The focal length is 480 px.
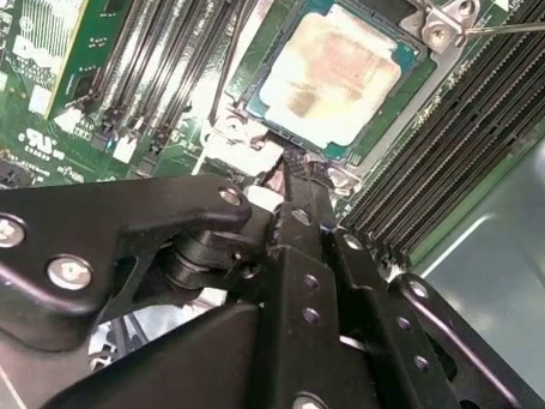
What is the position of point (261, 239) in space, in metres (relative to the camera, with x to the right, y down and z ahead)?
(-0.003, 0.009, 0.117)

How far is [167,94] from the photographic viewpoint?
19.0 cm

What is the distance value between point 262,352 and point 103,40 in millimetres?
136

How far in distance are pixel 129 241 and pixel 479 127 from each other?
16.0 cm

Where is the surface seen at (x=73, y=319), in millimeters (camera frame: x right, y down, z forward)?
(-28, 16, 65)

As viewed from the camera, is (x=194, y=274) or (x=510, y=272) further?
(x=510, y=272)

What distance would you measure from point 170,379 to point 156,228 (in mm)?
36

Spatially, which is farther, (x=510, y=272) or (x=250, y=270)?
(x=510, y=272)

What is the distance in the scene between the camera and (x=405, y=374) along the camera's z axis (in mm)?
80

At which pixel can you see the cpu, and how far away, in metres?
[344,65], 0.176 metres

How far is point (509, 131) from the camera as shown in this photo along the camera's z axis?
196 millimetres

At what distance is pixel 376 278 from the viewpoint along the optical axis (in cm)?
11.5

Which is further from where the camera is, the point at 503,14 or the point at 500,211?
the point at 500,211

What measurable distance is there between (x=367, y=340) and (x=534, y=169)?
5.65 inches

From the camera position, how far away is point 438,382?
83mm

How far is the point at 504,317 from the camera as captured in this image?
17.8 centimetres

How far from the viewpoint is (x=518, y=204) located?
0.198 metres

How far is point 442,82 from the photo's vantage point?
187 millimetres
